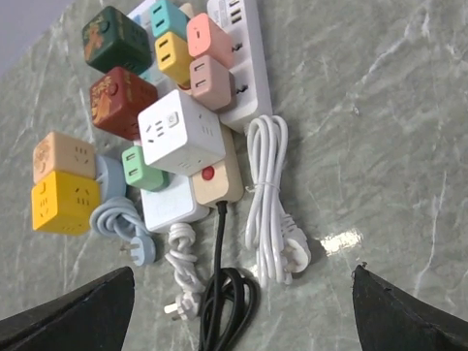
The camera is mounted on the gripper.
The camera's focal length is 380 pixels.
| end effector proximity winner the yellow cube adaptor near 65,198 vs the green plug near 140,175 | The green plug |
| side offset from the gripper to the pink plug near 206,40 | 4.4 centimeters to the left |
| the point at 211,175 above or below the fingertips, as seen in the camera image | Above |
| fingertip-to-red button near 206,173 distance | 27.7 centimeters |
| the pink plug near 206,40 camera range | 37.1 centimeters |
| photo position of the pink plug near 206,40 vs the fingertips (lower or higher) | Higher |
